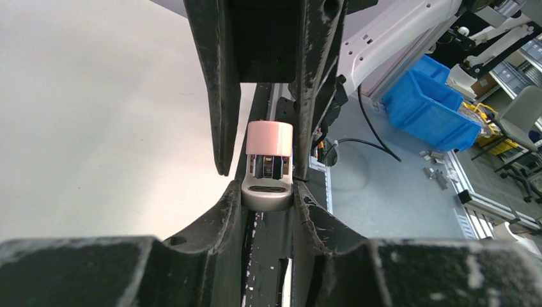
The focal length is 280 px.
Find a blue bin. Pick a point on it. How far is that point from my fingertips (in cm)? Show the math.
Where the fingertips would meet: pixel (269, 188), depth ≈ 14.9 cm
Blue bin: pixel (434, 102), depth ≈ 65.8 cm
Ahead = object depth - fingertip depth = 65.8 - 14.9 = 50.9 cm
Right of the fingertips ≈ 39.0 cm
Down from the fingertips ≈ -14.5 cm
Straight-line distance = √(ahead² + right² + down²) = √(50.9² + 39.0² + (-14.5)²) = 65.7 cm
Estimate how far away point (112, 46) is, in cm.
46.4
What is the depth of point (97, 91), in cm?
39.6
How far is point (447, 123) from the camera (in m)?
0.707
